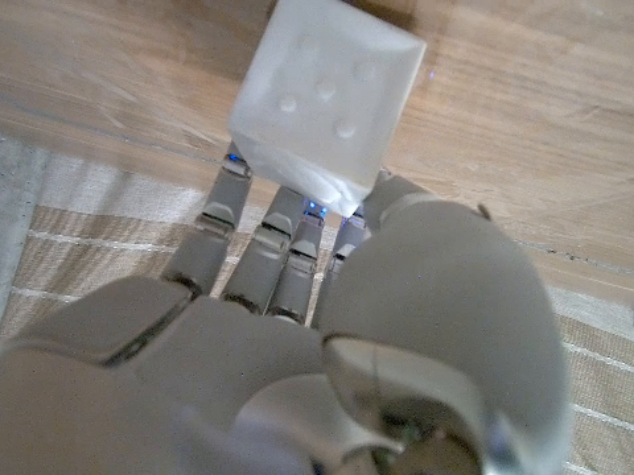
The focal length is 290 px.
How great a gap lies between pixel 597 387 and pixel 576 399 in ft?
0.171

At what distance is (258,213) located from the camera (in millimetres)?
603

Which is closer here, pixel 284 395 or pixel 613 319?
pixel 284 395

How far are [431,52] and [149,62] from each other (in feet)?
0.510

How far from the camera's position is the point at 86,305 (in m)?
0.064

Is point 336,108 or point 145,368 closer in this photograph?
point 145,368

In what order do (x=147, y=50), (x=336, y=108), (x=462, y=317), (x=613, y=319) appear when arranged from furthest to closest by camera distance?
(x=613, y=319) > (x=147, y=50) > (x=336, y=108) > (x=462, y=317)

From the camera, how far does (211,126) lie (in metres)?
0.244

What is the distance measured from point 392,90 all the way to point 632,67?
0.276ft

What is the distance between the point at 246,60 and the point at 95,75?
13.7cm

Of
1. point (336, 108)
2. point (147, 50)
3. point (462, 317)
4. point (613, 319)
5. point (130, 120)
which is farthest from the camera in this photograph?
point (613, 319)

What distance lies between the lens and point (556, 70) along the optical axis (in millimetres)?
110

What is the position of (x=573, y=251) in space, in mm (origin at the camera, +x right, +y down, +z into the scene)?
(293, 15, 339)

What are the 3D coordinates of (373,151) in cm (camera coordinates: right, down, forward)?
(1.7, -2.5, 9.2)

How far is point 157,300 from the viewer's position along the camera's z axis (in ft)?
0.232

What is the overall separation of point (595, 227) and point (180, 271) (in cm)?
31.9

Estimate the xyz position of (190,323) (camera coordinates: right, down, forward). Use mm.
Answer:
(-29, 18, 66)

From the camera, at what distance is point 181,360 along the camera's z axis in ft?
0.194

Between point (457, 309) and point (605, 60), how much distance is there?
0.109m

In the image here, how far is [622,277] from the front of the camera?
406 mm

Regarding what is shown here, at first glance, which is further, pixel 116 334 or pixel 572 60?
pixel 572 60

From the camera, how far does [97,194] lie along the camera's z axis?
594 millimetres

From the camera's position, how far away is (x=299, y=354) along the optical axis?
6.5 centimetres
